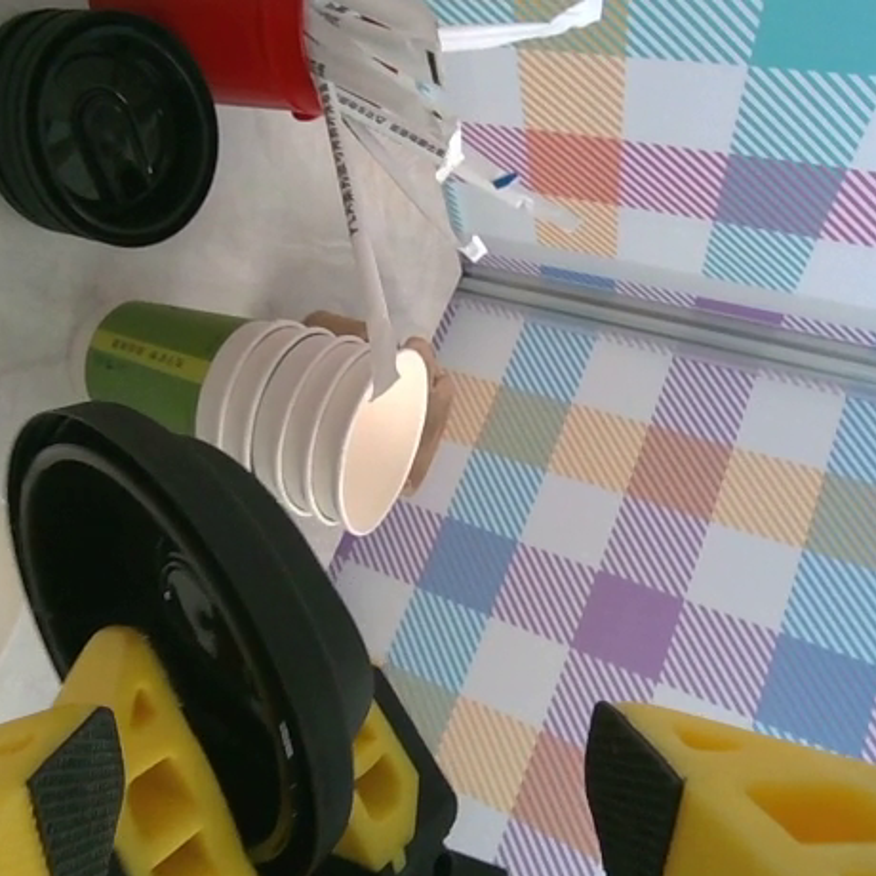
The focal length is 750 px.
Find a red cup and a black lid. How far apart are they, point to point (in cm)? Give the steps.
Red cup: pixel (246, 42), depth: about 30.9 cm
Black lid: pixel (136, 541), depth: about 12.9 cm
Difference across the image: about 18.7 cm
Depth difference = 30.9 - 12.9 = 18.0 cm
Total distance = sqrt(difference across the image^2 + depth difference^2) = sqrt(18.7^2 + 18.0^2) = 26.0 cm
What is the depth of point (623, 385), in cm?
85.9
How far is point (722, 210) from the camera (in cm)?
67.5
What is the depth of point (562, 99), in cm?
63.5
